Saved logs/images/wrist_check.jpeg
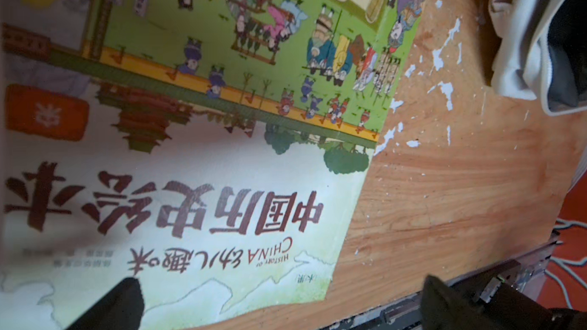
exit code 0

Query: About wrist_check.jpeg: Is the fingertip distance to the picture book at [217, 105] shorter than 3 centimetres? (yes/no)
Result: No.
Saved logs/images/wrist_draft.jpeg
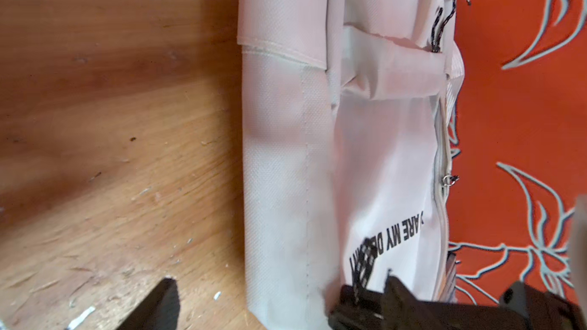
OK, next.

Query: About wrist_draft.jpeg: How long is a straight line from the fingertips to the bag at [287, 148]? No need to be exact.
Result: 6 centimetres.
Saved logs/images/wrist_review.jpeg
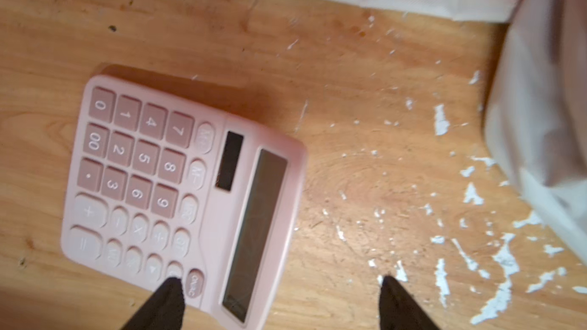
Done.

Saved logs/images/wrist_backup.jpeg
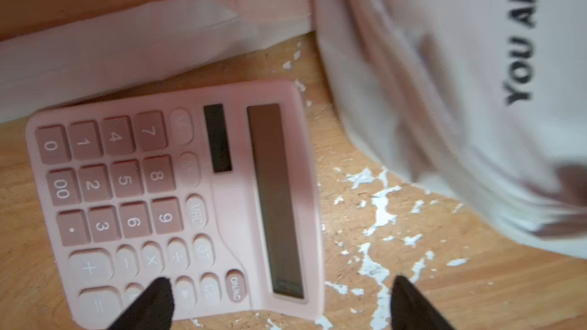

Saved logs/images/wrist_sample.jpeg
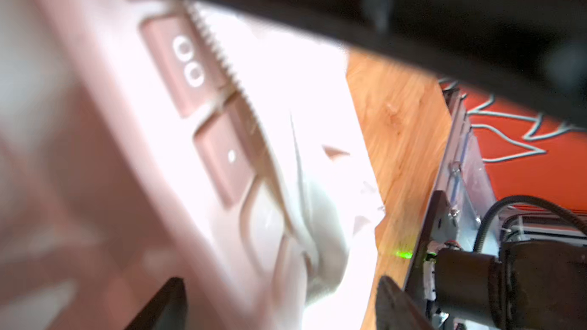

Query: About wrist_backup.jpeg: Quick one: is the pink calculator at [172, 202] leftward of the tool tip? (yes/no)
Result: Yes.
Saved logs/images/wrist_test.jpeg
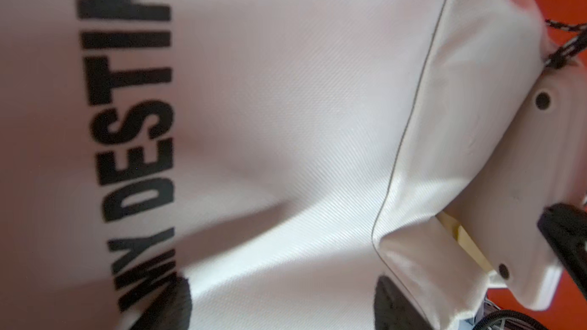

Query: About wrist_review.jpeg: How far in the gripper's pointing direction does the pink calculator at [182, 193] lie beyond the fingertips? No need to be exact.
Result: 8 centimetres.
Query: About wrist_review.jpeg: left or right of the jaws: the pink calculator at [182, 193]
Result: Left.
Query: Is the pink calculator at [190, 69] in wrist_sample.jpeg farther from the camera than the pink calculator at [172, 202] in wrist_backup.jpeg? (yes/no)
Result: No.
